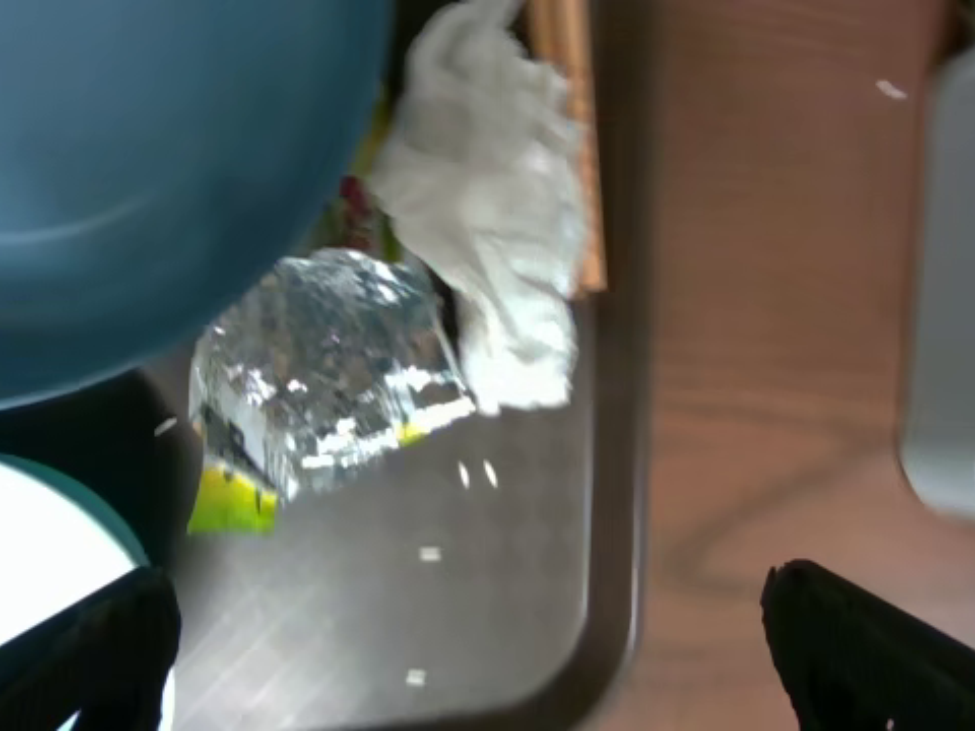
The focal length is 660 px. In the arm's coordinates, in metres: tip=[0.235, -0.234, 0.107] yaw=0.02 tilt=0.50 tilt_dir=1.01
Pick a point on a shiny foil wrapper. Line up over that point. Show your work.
Shiny foil wrapper: pixel (328, 382)
Spot straight below the gripper: (365, 461)
Offset right in the picture ≈ -0.012 m
Offset up in the picture ≈ 0.025 m
Picture right, in the arm's axes = (cos(yaw), sin(yaw)) = (cos(0.02), sin(0.02)) = (1.000, 0.020)
Picture up, in the arm's axes = (-sin(yaw), cos(yaw)) = (-0.020, 1.000)
Move = offset right × picture right + offset up × picture up = -0.012 × (1.000, 0.020) + 0.025 × (-0.020, 1.000) = (-0.013, 0.025) m
New position = tip + move = (0.235, -0.234) + (-0.013, 0.025) = (0.222, -0.209) m
Distance to move = √((-0.013)² + 0.025²) = 0.028 m
Lined up before the move (within 0.02 m)? 0.028 ≥ 0.02, so no
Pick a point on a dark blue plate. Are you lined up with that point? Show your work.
Dark blue plate: pixel (88, 151)
Spot straight below the gripper: (365, 461)
Offset right in the picture ≈ -0.076 m
Offset up in the picture ≈ 0.090 m
Picture right, in the arm's axes = (cos(yaw), sin(yaw)) = (cos(0.02), sin(0.02)) = (1.000, 0.020)
Picture up, in the arm's axes = (-sin(yaw), cos(yaw)) = (-0.020, 1.000)
Move = offset right × picture right + offset up × picture up = -0.076 × (1.000, 0.020) + 0.090 × (-0.020, 1.000) = (-0.078, 0.088) m
New position = tip + move = (0.235, -0.234) + (-0.078, 0.088) = (0.157, -0.146) m
Distance to move = √((-0.078)² + 0.088²) = 0.118 m
Lined up (within 0.02 m)? 0.118 ≥ 0.02, so no
